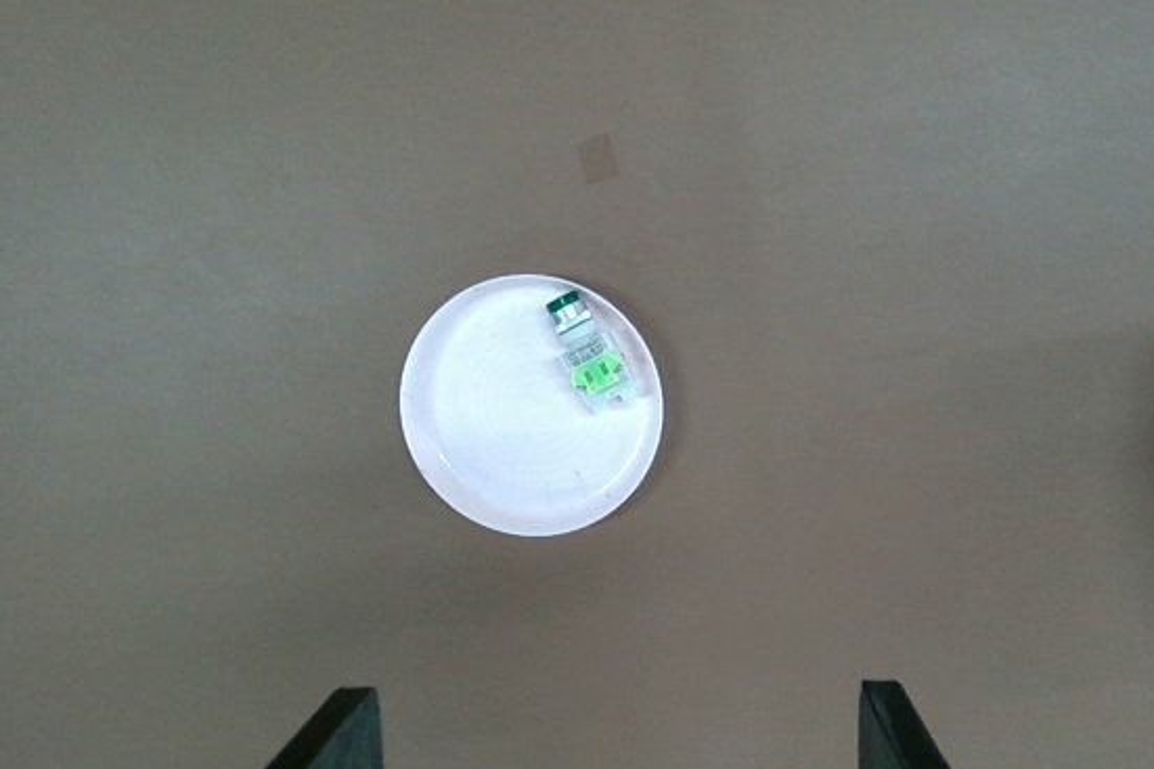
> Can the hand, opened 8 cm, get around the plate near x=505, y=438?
No
